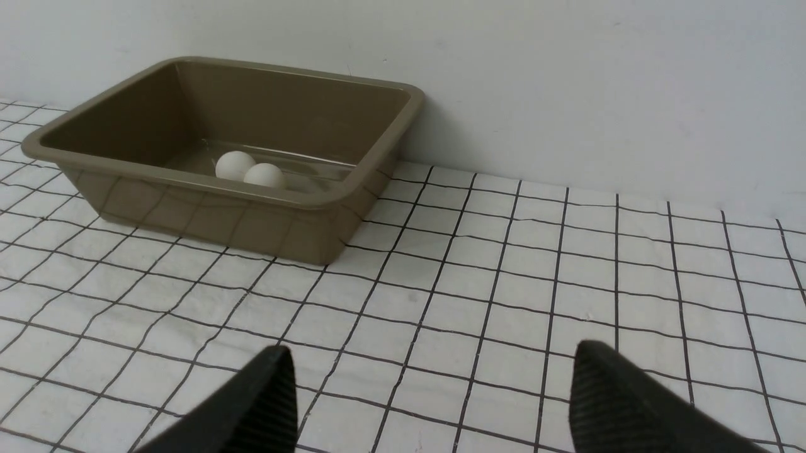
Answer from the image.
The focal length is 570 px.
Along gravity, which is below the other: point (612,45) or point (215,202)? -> point (215,202)
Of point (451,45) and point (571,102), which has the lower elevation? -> point (571,102)
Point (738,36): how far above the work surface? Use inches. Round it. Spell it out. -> seven inches
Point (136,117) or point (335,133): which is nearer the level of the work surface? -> point (335,133)
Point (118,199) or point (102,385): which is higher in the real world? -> point (118,199)
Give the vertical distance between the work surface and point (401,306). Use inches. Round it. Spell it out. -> zero inches
